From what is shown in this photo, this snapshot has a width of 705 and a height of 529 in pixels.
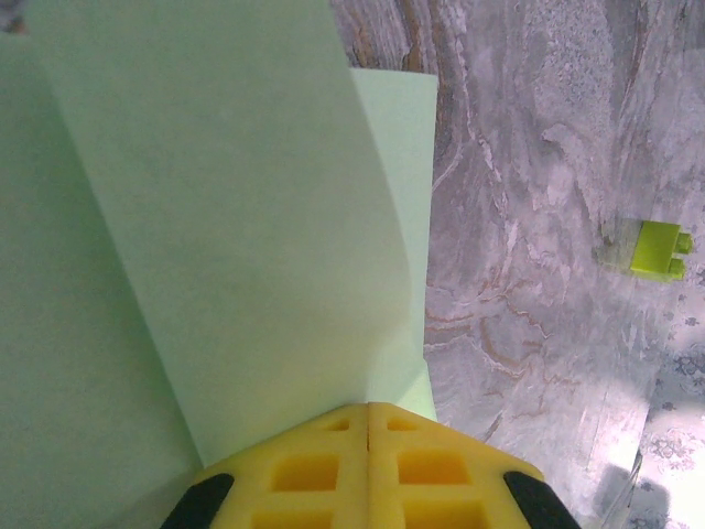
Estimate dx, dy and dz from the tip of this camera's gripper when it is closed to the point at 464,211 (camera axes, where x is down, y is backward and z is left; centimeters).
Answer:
(-4.9, -1.6, -2.5)

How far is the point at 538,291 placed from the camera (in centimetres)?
15.8

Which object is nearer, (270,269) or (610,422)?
(270,269)

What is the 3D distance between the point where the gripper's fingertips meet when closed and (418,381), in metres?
0.02

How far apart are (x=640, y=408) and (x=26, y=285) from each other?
0.55m

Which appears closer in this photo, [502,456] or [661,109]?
[502,456]

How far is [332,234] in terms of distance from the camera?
0.245 ft

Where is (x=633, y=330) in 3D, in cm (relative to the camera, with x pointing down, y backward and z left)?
(4.9, -32.2, -20.8)

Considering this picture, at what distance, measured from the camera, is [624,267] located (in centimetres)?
25.3

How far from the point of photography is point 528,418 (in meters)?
0.18

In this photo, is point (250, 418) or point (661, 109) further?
point (661, 109)

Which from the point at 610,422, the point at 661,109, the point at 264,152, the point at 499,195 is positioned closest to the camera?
the point at 264,152

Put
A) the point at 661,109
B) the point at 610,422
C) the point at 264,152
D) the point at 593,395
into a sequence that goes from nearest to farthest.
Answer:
the point at 264,152, the point at 661,109, the point at 593,395, the point at 610,422

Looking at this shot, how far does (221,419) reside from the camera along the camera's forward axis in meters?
0.07

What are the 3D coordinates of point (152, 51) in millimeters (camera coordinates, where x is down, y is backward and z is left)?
(-24, -49, 23)

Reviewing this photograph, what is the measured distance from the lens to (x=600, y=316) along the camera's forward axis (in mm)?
238

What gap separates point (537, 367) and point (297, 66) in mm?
157

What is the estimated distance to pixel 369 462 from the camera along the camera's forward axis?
0.217 feet

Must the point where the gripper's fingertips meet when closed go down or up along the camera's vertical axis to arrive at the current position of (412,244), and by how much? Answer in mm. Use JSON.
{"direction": "up", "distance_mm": 40}

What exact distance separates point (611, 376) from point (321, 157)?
309 millimetres

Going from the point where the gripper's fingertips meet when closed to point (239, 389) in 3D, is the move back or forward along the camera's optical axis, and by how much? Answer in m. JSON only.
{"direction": "back", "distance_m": 0.024}

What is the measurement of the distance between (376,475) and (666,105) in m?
0.28

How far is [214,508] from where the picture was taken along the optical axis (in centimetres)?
5.6

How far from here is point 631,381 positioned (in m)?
0.37

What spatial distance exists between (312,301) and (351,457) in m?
0.03

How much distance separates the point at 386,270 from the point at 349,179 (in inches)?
0.85

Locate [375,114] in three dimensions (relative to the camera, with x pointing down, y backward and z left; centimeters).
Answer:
(-2.7, -7.7, -0.3)
